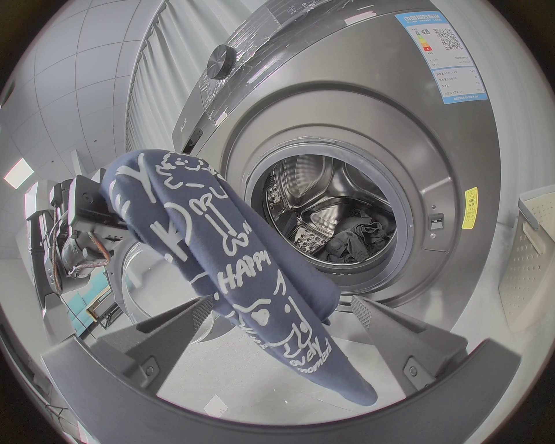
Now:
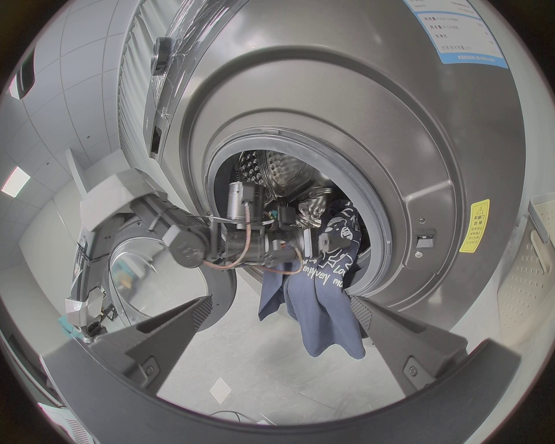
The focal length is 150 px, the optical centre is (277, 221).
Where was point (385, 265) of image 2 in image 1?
[408, 248]
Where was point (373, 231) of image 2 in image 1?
[399, 218]
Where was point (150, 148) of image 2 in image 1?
[182, 148]
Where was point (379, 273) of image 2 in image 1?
[403, 256]
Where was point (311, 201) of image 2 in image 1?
[323, 211]
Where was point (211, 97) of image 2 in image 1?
[270, 108]
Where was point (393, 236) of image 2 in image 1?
[414, 221]
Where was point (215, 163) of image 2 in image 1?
[262, 165]
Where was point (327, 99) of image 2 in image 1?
[370, 122]
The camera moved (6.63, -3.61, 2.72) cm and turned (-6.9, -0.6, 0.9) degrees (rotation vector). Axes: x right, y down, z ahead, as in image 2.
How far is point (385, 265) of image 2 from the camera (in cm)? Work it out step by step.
Match in image 1: (408, 248)
Lens distortion: too large to triangulate
Estimated depth ≈ 14.5 cm
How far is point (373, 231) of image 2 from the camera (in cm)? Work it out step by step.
Match in image 1: (399, 218)
Lens distortion: too large to triangulate
Estimated depth ≈ 13.2 cm
